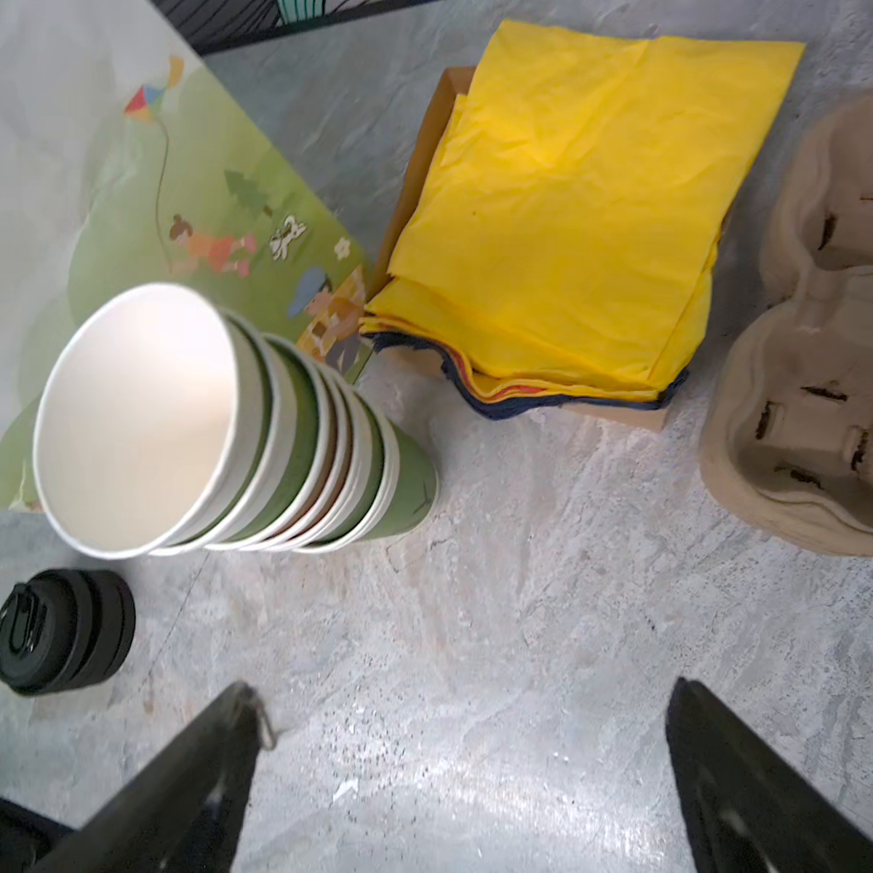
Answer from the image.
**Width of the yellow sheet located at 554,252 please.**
Best guess: 20.1 cm.

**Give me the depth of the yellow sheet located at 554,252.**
32.2 cm.

